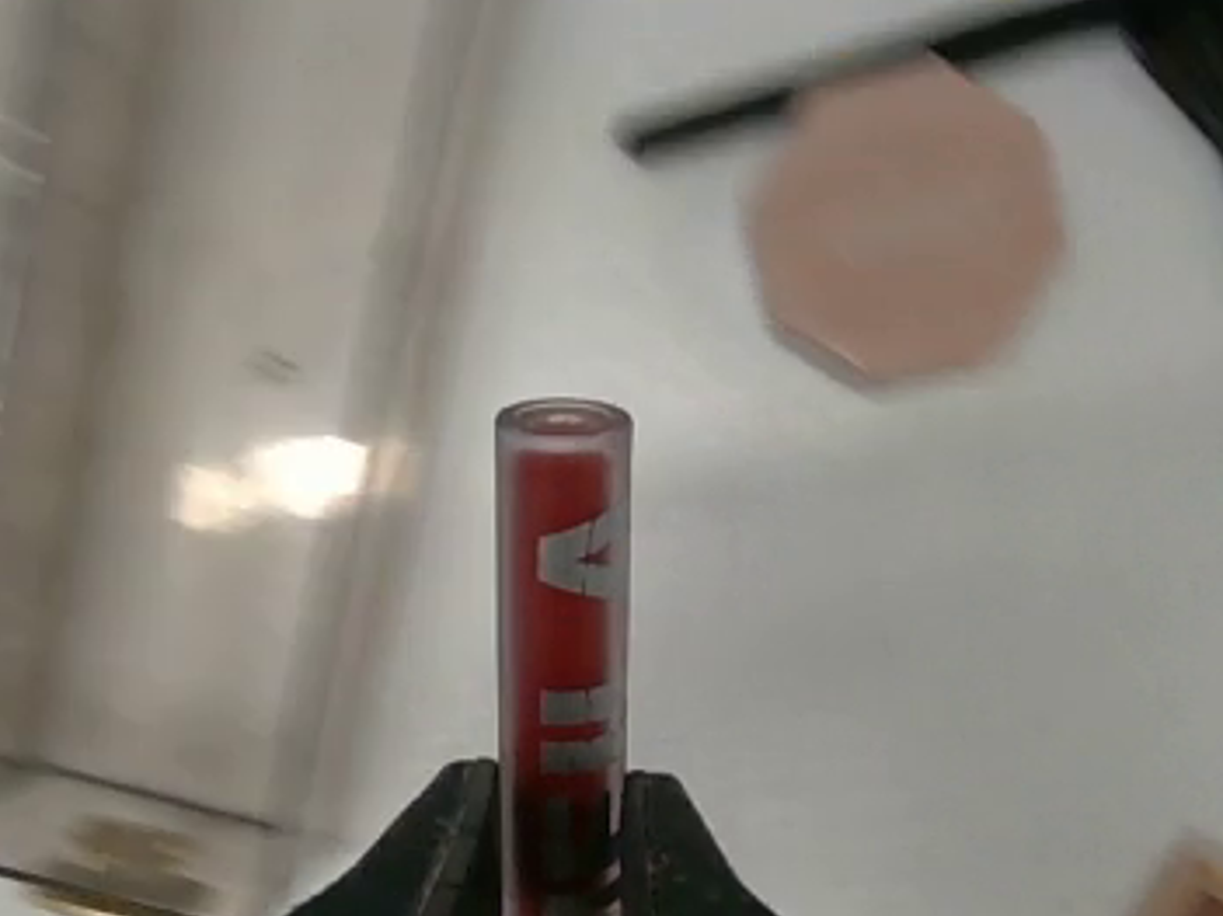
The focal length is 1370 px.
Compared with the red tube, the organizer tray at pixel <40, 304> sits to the left in the photo.
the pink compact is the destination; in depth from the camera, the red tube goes farther
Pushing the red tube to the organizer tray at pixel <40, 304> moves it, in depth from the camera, farther
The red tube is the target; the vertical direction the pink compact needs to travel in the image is down.
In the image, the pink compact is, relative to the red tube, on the right.
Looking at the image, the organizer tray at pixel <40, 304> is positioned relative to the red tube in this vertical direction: up.
